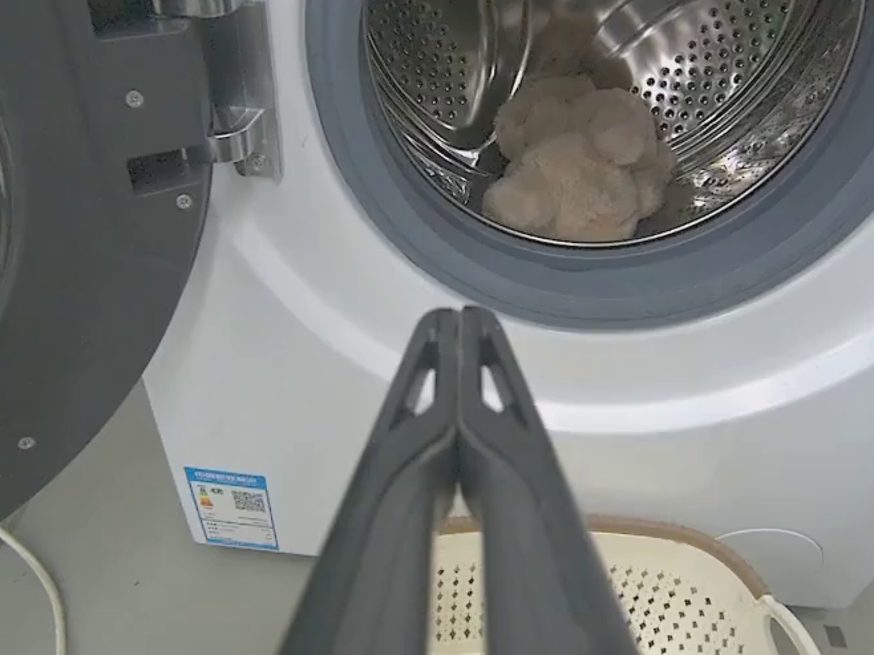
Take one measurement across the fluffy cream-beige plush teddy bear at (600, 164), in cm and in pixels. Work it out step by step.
Actual size ≈ 18.3 cm
Opposite edges: (499, 144), (668, 178)
Apparent size = sqrt((668 - 499)^2 + (178 - 144)^2) = 172 px
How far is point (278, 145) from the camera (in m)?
0.38
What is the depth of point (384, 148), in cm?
38.4
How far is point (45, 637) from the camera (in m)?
0.55
